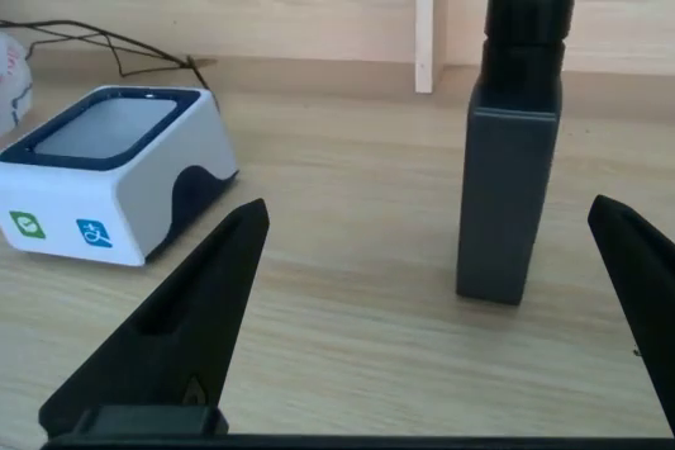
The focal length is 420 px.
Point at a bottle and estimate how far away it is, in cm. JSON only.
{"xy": [509, 190], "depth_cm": 17.3}
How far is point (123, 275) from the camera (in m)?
0.241
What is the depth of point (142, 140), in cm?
24.3
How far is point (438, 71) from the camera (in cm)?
46.3
